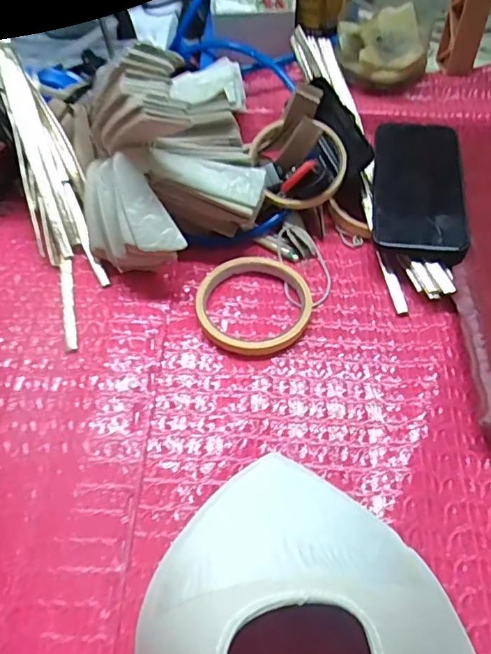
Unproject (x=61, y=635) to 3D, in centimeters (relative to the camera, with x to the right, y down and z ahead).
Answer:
(-9.7, 16.3, 28.7)

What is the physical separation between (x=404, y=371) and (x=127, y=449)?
20.1 centimetres

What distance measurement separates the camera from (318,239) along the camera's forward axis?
0.476m

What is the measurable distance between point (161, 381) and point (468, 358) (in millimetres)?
223

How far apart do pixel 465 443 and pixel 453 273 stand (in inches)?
5.59

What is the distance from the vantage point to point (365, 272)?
449mm

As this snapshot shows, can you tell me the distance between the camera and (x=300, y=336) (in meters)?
0.410

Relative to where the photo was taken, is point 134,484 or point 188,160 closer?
point 134,484

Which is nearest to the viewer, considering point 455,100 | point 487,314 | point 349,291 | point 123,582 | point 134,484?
point 123,582

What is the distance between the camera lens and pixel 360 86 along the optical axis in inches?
21.41

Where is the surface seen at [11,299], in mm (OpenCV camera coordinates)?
(-189, -22, 434)

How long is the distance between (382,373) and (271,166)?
21.1cm

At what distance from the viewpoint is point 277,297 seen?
1.420ft

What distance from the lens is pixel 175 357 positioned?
1.302ft

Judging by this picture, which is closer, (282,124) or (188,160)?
(188,160)

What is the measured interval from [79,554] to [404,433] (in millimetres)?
214

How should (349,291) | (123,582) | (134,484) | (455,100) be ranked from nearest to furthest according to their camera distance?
(123,582)
(134,484)
(349,291)
(455,100)

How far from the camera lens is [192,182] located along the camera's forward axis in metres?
0.425

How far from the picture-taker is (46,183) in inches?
18.39

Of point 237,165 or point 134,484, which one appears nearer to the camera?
point 134,484

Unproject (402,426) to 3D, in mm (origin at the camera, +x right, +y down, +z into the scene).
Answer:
(105, 66, 357)

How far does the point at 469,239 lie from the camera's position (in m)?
0.434

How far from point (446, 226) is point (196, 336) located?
22.4 centimetres
